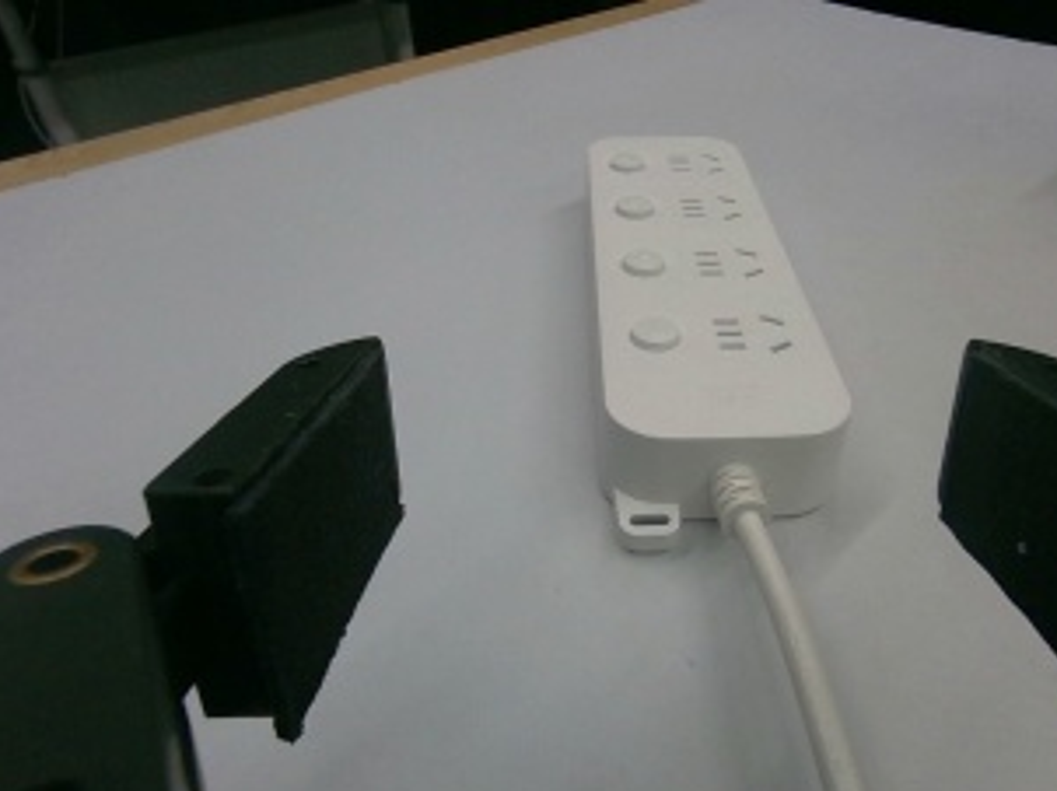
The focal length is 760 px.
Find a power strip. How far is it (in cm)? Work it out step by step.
Location: (715, 316)
Endpoints: (596, 345), (820, 332)
Apparent size = √((820 − 596)² + (345 − 332)²) = 224 px
Real size ≈ 6.8 cm
Distance = focal length × real size / apparent size = 760 × 6.8 / 224 = 23.1 cm
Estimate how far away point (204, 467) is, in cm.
7.3
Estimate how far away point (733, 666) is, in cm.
17.9
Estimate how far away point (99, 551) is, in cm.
6.9
